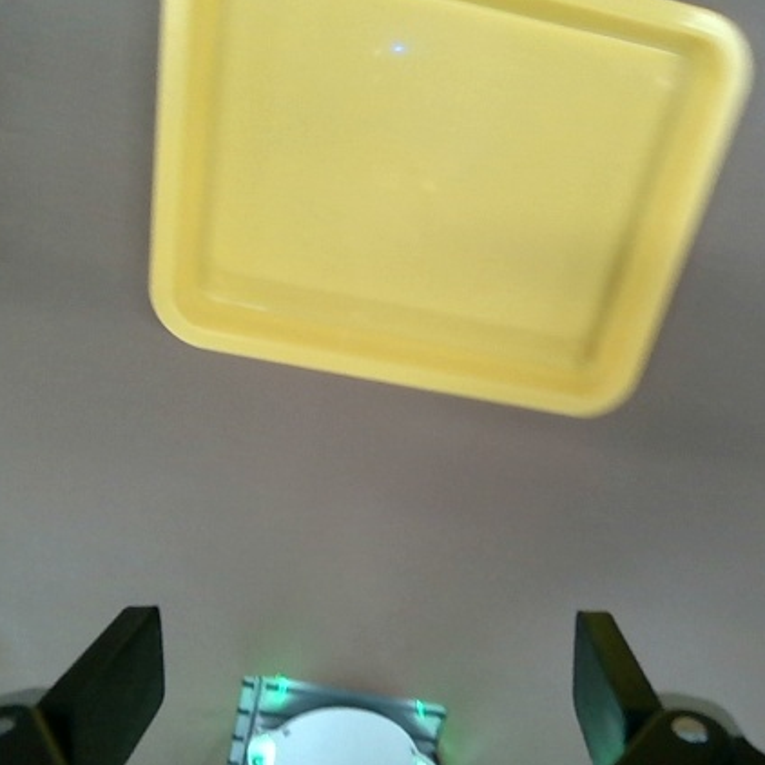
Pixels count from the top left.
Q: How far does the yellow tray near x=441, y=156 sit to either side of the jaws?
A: Right: 2.5 centimeters.
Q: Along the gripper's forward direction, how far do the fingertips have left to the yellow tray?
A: 30.8 centimeters.
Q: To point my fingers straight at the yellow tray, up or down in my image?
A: Up.
